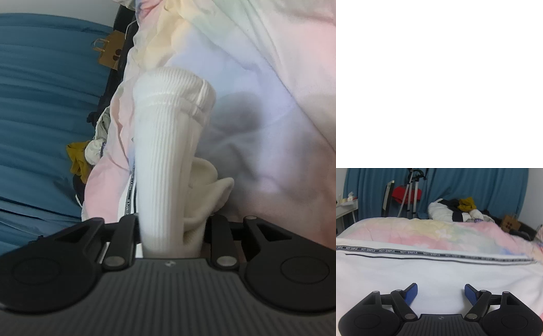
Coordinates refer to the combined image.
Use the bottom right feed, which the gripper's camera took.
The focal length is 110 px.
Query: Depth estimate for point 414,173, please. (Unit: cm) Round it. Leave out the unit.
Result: 103
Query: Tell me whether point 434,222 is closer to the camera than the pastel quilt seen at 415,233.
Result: No
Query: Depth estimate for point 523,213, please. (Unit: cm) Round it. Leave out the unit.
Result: 140
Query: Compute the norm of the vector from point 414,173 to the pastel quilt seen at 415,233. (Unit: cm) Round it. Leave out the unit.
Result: 114
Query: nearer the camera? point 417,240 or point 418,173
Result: point 417,240
